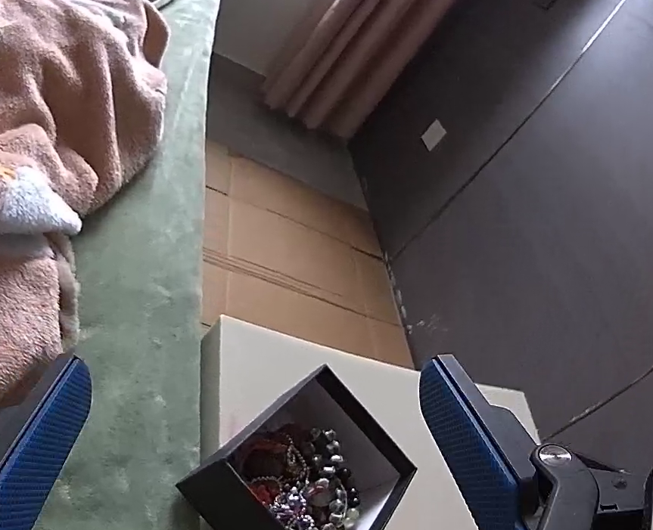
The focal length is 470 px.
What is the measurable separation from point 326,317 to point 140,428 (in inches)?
36.24

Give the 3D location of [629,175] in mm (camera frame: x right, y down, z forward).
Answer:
(685, -180, 865)

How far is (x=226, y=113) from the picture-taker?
1532 millimetres

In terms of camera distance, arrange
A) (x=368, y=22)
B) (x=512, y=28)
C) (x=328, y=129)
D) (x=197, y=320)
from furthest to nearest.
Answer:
(x=328, y=129)
(x=368, y=22)
(x=512, y=28)
(x=197, y=320)

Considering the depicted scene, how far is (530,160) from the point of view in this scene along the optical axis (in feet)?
3.713

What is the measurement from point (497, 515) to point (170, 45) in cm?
71.9

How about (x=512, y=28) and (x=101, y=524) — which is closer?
(x=101, y=524)

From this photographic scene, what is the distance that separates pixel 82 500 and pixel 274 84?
5.274ft

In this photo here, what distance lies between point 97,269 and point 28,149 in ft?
0.337

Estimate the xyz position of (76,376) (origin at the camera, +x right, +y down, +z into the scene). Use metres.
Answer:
(-0.061, 0.029, 0.102)

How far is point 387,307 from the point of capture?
4.488 ft

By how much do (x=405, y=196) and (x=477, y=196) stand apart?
0.325 m

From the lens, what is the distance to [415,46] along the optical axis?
62.35 inches

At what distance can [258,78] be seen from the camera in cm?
169.0

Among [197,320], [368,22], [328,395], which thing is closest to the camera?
[328,395]

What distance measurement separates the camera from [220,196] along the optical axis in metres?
1.222

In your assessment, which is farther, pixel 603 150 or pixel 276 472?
pixel 603 150

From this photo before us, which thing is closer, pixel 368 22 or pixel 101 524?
pixel 101 524

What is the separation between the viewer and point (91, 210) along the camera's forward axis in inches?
12.99

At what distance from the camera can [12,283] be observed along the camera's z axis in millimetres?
207

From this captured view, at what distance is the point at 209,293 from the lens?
984 millimetres

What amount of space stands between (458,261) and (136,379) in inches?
42.72

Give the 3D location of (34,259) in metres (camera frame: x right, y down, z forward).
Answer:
(-0.164, -0.001, 0.227)
